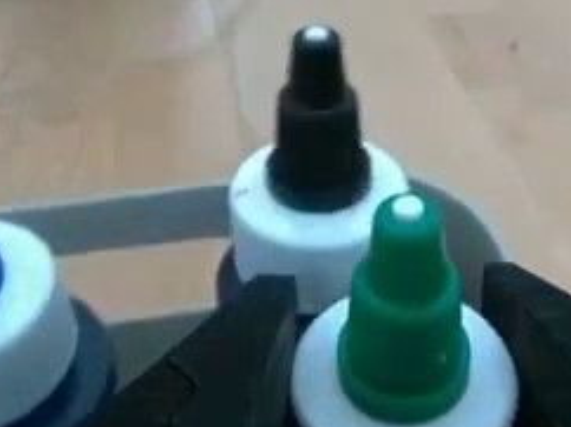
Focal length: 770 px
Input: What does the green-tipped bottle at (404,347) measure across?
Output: Just about 1.1 cm.
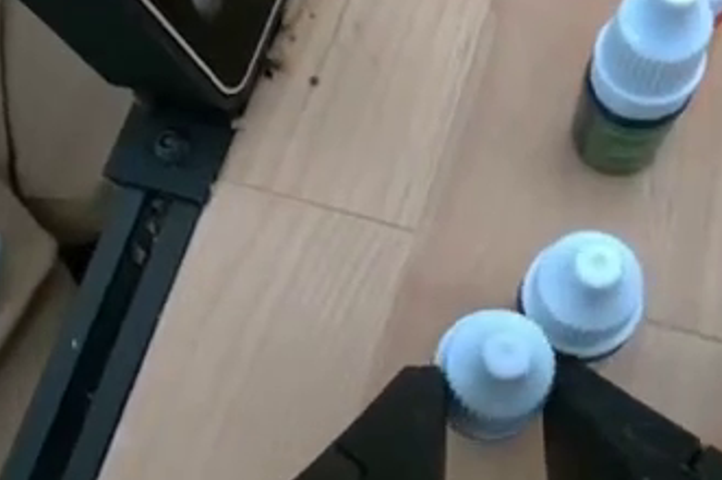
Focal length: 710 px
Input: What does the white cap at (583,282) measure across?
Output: Just about 1.6 cm.
